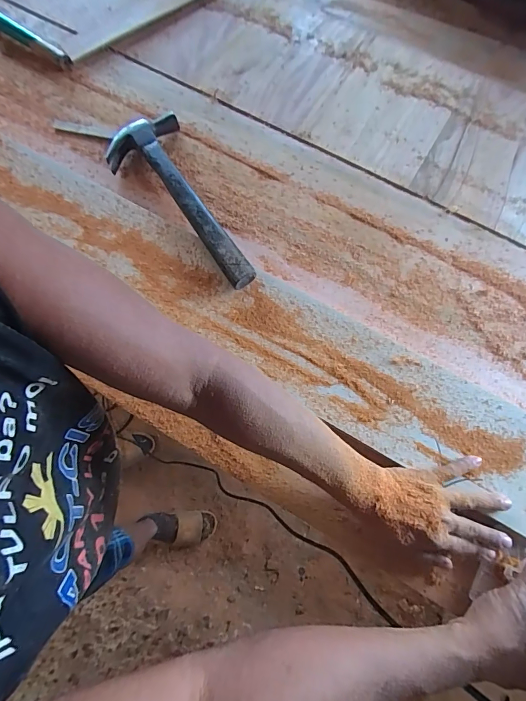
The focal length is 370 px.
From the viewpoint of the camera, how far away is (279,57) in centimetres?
66.1

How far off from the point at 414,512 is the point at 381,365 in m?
0.177

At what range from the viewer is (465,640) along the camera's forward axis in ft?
0.999

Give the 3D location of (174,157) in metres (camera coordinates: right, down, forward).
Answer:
(-0.139, -0.305, 0.597)

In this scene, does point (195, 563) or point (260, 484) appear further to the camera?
point (195, 563)

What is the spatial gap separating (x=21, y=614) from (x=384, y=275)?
0.531 metres

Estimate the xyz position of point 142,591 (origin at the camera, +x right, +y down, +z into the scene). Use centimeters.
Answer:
(-36.5, 73.2, 113.0)

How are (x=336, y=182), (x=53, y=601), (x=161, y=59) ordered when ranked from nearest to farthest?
(x=53, y=601), (x=336, y=182), (x=161, y=59)

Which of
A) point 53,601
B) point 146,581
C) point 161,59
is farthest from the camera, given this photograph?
point 146,581

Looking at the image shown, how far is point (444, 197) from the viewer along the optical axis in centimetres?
57.8

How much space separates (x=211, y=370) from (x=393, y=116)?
56.9cm

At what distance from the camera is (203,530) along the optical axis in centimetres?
119.7

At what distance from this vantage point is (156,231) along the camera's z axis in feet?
1.756

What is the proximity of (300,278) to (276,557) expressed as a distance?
106.0cm

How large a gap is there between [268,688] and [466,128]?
787mm

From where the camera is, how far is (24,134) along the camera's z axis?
60.4 centimetres

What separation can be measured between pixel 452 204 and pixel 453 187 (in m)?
0.034

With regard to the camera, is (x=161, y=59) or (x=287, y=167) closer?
(x=287, y=167)

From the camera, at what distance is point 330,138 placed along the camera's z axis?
61.5 centimetres

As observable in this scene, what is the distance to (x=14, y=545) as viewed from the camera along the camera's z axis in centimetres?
24.7

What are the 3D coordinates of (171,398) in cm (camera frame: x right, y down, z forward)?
(-8.0, 4.2, 32.8)

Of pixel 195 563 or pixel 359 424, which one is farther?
pixel 195 563

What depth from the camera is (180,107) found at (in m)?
0.626
